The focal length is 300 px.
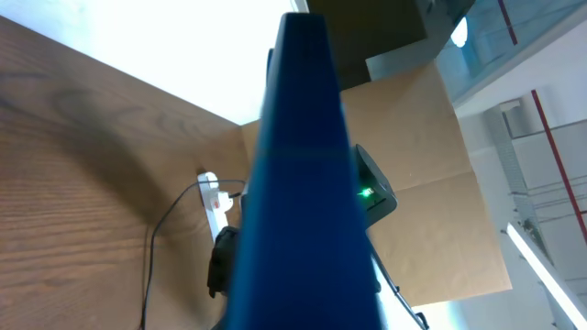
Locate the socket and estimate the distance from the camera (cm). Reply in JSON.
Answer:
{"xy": [213, 191], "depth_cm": 75.4}

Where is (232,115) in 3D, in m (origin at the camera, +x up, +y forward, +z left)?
(0.177, 1.052, 0.223)

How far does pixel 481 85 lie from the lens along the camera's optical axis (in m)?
2.096

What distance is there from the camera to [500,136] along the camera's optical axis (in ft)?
10.192

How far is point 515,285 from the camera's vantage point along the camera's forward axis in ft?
10.275

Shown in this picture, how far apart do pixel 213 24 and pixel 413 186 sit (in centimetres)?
82.4

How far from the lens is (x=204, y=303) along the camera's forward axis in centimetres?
63.6

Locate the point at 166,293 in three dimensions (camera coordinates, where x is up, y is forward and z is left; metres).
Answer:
(-0.230, 0.530, 0.232)

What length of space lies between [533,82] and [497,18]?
1046mm

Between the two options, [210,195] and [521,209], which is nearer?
[210,195]

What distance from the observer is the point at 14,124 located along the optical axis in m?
0.360

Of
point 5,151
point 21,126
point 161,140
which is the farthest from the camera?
point 161,140

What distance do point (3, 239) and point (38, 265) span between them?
0.047 meters

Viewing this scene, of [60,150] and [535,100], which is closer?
[60,150]

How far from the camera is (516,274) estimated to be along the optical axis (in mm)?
3133

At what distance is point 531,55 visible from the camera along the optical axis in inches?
57.61

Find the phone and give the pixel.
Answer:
(303, 183)

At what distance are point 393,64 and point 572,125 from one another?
8.574 ft

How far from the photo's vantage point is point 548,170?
2.796 m
